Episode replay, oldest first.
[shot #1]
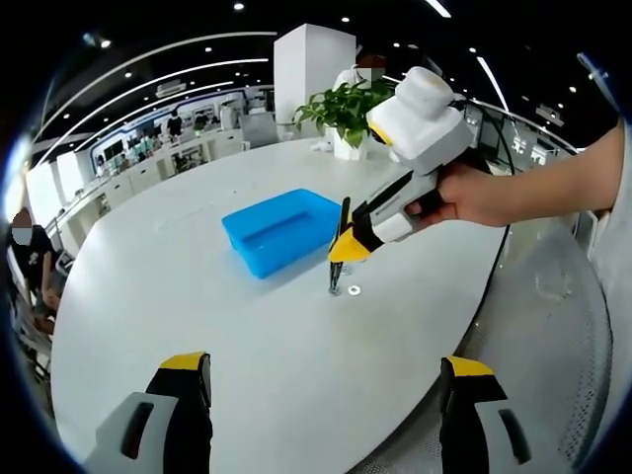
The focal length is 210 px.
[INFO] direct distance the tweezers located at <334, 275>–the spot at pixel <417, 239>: 7.7 in
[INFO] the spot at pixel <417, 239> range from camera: 13.9 in
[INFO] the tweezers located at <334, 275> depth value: 9.7 in
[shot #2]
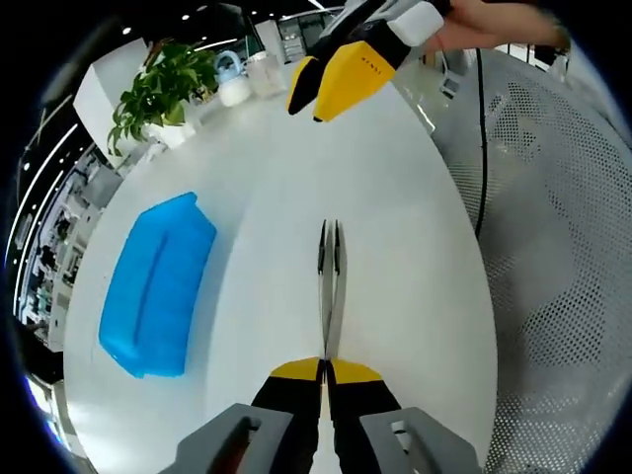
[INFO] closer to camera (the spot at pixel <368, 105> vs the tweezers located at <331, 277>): the tweezers located at <331, 277>
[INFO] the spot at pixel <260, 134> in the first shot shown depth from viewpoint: 80.6 in
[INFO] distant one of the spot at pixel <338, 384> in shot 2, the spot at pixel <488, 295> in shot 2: the spot at pixel <488, 295> in shot 2
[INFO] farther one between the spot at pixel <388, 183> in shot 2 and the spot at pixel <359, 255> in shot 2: the spot at pixel <388, 183> in shot 2
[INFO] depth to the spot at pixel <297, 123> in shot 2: 11.3 in
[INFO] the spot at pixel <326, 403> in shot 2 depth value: 4.2 in
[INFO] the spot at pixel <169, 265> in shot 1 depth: 11.8 in
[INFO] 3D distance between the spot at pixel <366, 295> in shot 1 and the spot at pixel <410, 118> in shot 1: 8.1 in
